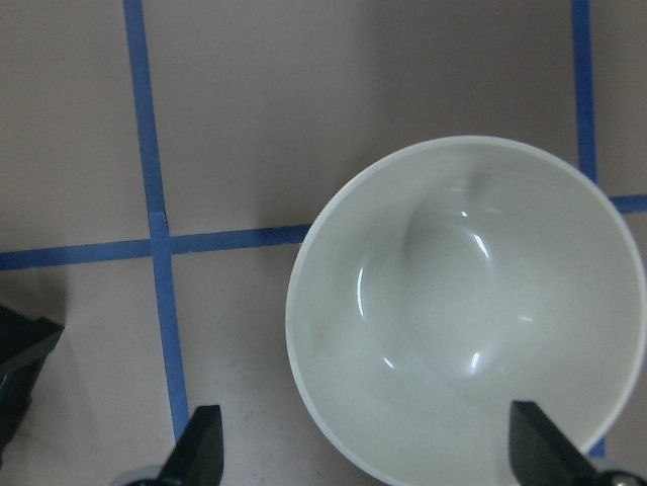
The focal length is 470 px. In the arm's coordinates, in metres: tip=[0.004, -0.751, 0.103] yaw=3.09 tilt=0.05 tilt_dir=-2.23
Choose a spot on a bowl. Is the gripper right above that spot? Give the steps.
Bowl: at (468, 278)
Spot straight below the gripper: (345, 341)
Error right in the image ≈ 0.070 m
Error up in the image ≈ 0.030 m
Image right, in the arm's axes = (cos(yaw), sin(yaw)) = (cos(3.09), sin(3.09)) = (-0.999, 0.052)
Image up, in the arm's axes = (-sin(yaw), cos(yaw)) = (-0.052, -0.999)
Move = error right · image right + error up · image up = 0.070 · (-0.999, 0.052) + 0.030 · (-0.052, -0.999) = (-0.071, -0.026) m
New position = tip + move = (0.004, -0.751) + (-0.071, -0.026) = (-0.067, -0.777) m
Length of the move = √((-0.071)² + (-0.026)²) = 0.076 m
Lined up (within 0.02 m)? 0.076 ≥ 0.02, so no
